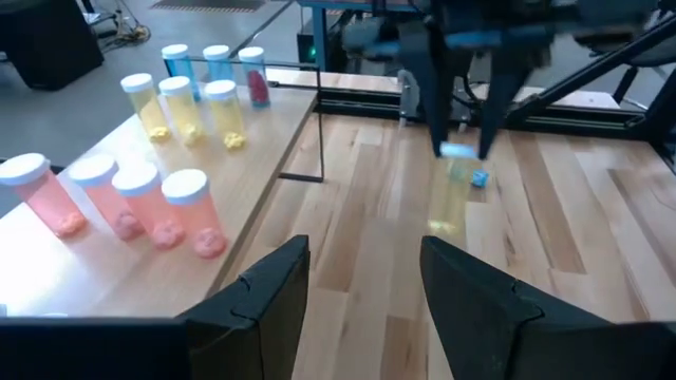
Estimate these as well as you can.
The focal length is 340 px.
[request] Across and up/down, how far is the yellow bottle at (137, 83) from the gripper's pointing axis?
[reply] 197mm left / 43mm up.
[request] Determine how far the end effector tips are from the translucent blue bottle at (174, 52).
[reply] 369mm.
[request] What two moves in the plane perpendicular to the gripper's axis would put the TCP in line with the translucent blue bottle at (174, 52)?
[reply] 193mm left / 73mm up.
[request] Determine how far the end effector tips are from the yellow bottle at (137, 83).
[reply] 305mm.
